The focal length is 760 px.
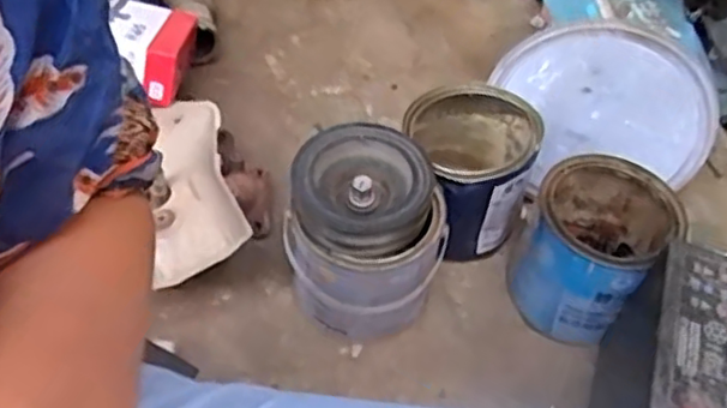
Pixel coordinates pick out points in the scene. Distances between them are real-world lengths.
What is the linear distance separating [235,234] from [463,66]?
0.551m

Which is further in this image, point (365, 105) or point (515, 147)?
point (365, 105)

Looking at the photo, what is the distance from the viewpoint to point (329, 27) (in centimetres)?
125.2

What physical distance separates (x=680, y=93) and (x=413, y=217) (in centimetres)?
48.0

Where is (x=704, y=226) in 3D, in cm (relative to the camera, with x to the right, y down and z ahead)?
(45.5, 3.0, 101.5)

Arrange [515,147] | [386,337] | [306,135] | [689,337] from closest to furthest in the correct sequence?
1. [689,337]
2. [386,337]
3. [515,147]
4. [306,135]

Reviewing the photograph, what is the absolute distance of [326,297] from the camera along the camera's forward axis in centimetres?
75.5

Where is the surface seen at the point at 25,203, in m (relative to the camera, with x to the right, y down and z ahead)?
(-0.120, 0.000, 0.271)

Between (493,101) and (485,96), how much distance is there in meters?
0.012

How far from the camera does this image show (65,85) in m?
0.248

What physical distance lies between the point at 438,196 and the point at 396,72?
40.9cm

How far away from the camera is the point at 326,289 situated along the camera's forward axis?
2.494ft

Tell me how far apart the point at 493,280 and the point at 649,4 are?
0.487 m

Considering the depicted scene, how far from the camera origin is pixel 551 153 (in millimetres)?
1052

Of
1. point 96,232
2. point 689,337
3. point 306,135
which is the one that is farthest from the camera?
point 306,135

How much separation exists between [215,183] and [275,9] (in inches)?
19.97

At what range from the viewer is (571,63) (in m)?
1.061

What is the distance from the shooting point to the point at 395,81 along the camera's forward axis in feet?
3.825

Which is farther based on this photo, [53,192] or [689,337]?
[689,337]

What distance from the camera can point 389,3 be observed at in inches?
52.03

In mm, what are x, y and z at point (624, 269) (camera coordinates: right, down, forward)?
(260, 65, 757)

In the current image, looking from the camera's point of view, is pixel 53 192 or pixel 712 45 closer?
pixel 53 192

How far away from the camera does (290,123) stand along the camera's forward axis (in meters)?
1.092
